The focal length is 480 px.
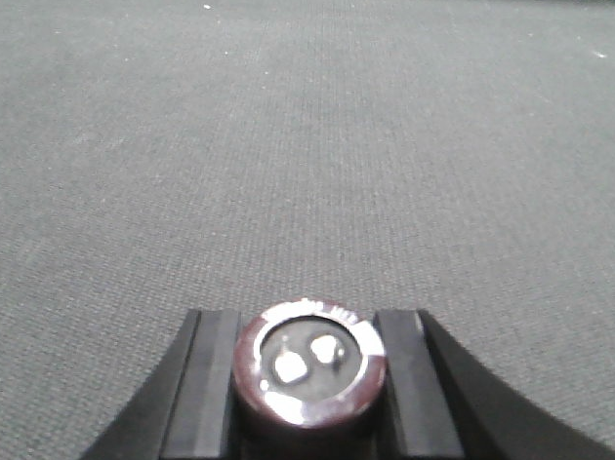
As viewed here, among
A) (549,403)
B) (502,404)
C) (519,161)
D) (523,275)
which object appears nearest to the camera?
(502,404)

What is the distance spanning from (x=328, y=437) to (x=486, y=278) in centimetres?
10.2

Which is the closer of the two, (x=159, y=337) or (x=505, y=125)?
(x=159, y=337)

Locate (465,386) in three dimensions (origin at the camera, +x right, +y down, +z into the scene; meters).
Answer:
(0.026, 0.026, 0.082)

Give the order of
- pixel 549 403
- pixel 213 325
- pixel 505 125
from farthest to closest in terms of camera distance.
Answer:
pixel 505 125
pixel 549 403
pixel 213 325

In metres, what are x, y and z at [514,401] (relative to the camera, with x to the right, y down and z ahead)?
(0.034, 0.028, 0.080)

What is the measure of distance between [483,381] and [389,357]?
0.055 feet

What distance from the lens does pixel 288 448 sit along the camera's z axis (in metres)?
0.084

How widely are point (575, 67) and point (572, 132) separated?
0.318 ft

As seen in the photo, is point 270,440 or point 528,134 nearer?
point 270,440

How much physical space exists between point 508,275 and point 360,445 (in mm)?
102

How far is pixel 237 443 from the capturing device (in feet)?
0.275

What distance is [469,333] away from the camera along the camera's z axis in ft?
0.459

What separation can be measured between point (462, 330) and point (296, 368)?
0.071 m

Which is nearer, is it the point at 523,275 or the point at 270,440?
the point at 270,440

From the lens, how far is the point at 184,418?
0.266 ft

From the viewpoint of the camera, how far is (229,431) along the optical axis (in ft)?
0.264

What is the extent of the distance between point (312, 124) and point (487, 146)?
8.7cm

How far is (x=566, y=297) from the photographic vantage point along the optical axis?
16.2cm

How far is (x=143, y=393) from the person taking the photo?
84mm

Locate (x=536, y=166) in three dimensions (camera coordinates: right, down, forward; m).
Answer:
(0.107, -0.030, 0.227)

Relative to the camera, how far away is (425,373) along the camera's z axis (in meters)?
0.092

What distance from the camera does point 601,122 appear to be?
266 mm
